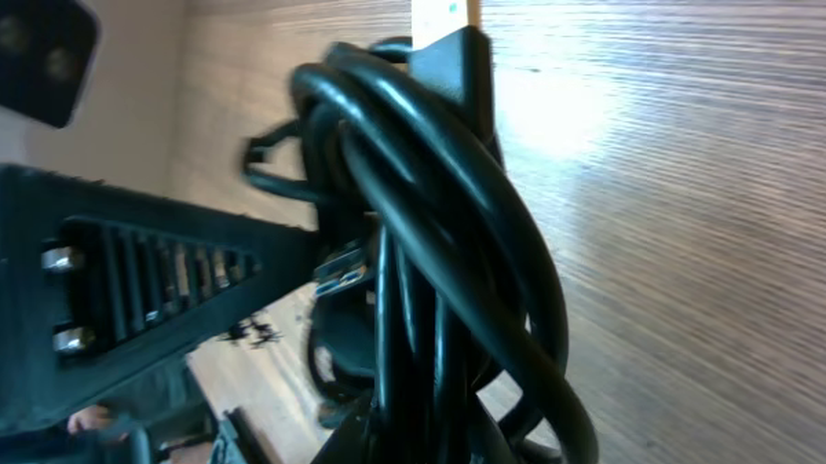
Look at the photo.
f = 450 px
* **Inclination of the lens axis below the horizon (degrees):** 43
